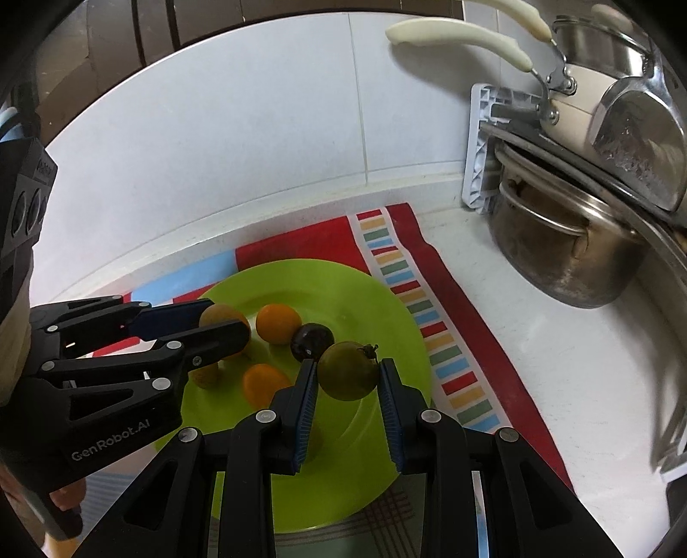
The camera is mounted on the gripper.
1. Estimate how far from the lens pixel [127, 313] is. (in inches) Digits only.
4.4
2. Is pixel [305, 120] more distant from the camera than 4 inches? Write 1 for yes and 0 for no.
1
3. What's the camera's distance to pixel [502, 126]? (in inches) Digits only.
7.3
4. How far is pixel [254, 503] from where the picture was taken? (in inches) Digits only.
1.6
